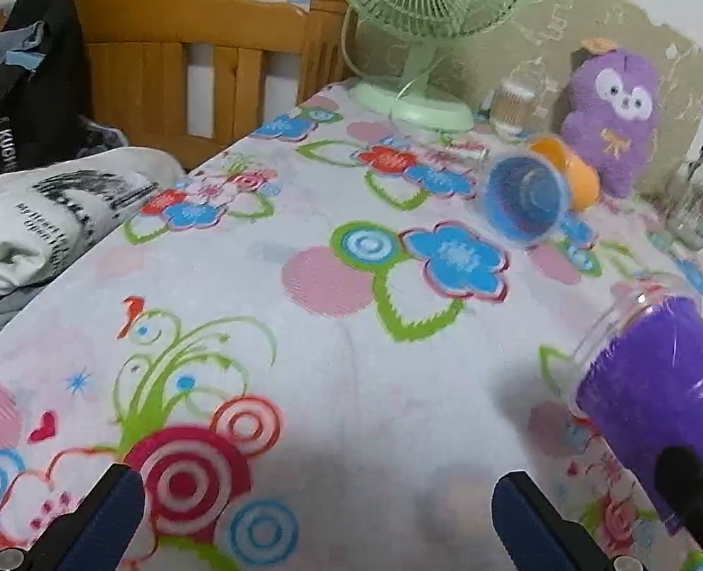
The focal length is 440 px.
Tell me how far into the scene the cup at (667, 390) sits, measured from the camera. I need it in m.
It's roughly 0.120m from the lens.
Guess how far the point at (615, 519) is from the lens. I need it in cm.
Somewhere near 17.6cm.
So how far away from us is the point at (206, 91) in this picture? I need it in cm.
I'd estimate 73.9cm.
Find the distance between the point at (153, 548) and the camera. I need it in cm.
Estimated at 13.0cm.
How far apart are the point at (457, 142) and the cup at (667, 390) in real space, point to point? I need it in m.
Estimated: 0.443m.
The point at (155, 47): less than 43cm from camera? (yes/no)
No.
